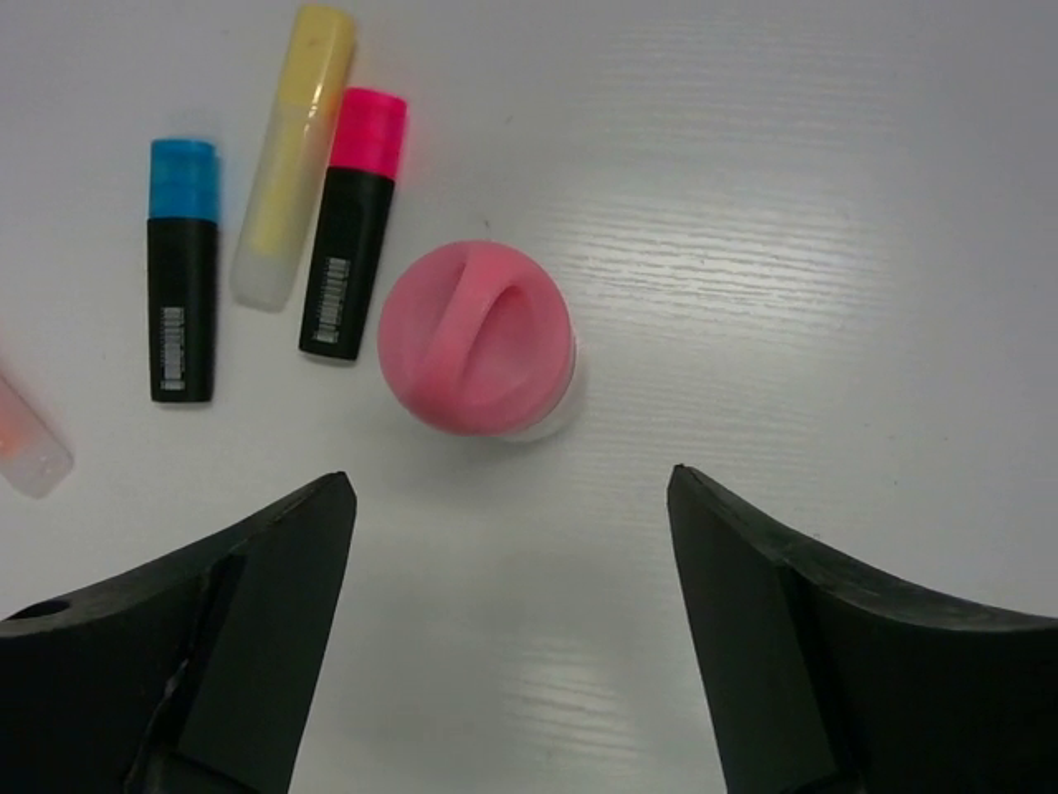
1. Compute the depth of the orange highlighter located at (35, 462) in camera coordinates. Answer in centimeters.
around 26.1 centimeters
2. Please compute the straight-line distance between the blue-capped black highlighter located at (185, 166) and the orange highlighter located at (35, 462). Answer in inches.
around 5.3 inches
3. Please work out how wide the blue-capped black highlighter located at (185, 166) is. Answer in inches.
around 1.0 inches
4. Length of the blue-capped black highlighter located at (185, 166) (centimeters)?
around 10.4 centimeters
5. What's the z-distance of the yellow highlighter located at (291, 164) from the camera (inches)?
around 10.0 inches
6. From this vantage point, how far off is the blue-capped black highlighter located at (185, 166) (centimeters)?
around 25.5 centimeters
